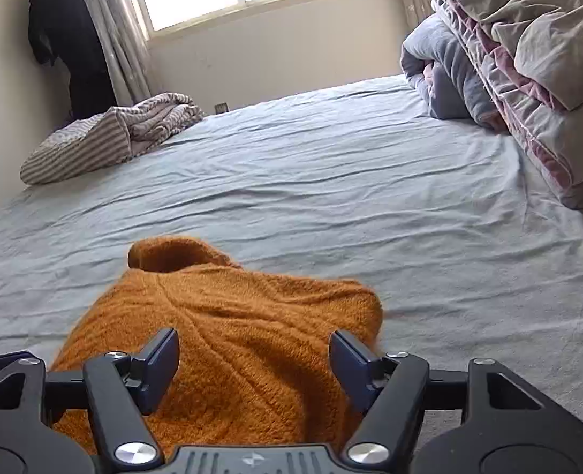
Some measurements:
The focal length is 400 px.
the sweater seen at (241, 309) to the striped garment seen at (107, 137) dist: 108.2 cm
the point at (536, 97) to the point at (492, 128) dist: 25.1 cm
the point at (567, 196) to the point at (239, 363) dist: 44.0 cm
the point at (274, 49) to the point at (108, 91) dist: 104.8 cm
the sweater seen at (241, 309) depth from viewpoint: 24.1 cm
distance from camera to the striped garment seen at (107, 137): 111.3 cm
